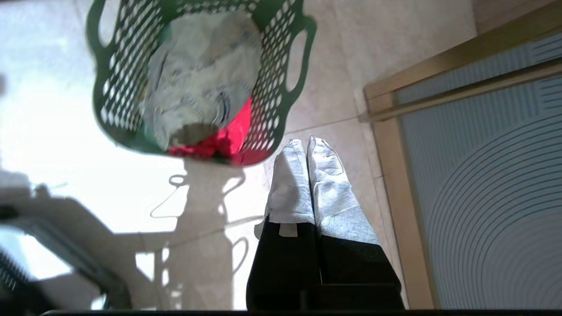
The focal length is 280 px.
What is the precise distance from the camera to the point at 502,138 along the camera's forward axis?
21.98 inches

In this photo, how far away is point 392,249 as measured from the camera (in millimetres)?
914

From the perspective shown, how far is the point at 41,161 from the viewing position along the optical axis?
24.15 inches

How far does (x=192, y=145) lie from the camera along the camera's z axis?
0.61 m

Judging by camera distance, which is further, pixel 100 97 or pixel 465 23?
pixel 465 23

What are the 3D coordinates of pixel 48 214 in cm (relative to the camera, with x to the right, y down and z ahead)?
(-49.8, 12.3, 61.3)

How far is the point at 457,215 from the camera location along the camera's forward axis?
27.21 inches

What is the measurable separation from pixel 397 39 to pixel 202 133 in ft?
2.43

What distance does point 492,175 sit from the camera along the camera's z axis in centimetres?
59.3

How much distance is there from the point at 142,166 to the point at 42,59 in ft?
1.02

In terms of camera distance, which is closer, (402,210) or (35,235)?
(35,235)

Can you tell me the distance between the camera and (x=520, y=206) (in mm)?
554

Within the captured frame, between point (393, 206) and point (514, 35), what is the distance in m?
0.55

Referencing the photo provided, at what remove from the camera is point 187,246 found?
0.69 m

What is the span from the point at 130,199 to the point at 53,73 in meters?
0.32

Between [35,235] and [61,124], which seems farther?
[61,124]

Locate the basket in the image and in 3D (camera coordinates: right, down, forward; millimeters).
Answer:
(281,87), at (1, -125, 518)

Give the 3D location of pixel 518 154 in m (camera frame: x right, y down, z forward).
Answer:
(0.450, -0.005, 0.537)
